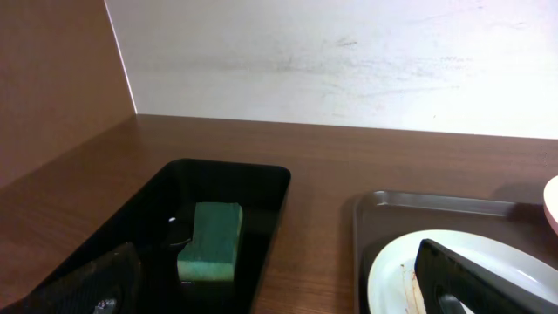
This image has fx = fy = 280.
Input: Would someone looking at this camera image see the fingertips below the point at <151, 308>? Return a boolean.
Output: False
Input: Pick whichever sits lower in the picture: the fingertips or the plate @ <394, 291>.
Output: The plate @ <394, 291>
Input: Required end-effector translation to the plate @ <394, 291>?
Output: Right: 0.109 metres, then down: 0.159 metres, then forward: 0.112 metres
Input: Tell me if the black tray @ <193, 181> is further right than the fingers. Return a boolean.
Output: False
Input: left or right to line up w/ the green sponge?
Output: Left
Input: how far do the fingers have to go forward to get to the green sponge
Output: 0.126 metres
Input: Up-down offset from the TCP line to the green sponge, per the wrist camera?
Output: Down: 0.134 metres
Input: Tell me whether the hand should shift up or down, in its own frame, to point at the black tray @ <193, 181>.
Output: Down
